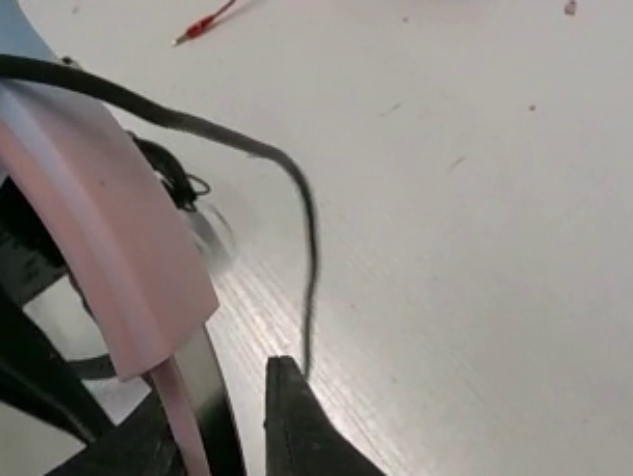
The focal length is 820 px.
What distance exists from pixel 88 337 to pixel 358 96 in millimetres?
256

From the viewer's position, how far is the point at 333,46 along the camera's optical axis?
62.2 cm

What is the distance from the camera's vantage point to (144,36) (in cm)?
65.6

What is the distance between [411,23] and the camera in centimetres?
62.2

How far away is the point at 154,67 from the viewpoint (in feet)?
2.095

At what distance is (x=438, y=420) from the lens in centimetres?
48.0

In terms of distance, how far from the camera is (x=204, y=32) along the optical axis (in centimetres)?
64.8

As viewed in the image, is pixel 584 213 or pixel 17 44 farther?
pixel 584 213

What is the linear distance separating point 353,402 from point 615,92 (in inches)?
10.96

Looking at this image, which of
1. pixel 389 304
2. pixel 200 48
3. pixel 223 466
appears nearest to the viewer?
pixel 223 466

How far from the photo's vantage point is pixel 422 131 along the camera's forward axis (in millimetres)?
575

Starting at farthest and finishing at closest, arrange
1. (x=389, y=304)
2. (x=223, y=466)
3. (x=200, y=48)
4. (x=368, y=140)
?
(x=200, y=48)
(x=368, y=140)
(x=389, y=304)
(x=223, y=466)

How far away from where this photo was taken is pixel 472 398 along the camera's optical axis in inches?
19.02

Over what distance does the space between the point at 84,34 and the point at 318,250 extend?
0.948ft

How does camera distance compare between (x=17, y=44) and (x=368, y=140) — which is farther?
(x=368, y=140)

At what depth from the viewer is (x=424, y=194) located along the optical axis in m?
0.552

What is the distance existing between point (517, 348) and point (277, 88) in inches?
10.24

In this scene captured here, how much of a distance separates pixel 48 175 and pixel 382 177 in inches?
19.15

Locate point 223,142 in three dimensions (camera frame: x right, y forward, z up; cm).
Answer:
(-6.7, 58.3, 6.8)

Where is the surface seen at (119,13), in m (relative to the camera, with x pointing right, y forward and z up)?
(-0.164, 0.671, 0.185)

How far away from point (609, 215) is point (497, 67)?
0.451ft

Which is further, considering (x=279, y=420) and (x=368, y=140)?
(x=368, y=140)

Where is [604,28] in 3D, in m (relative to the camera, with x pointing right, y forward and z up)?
(0.204, 0.595, 0.149)
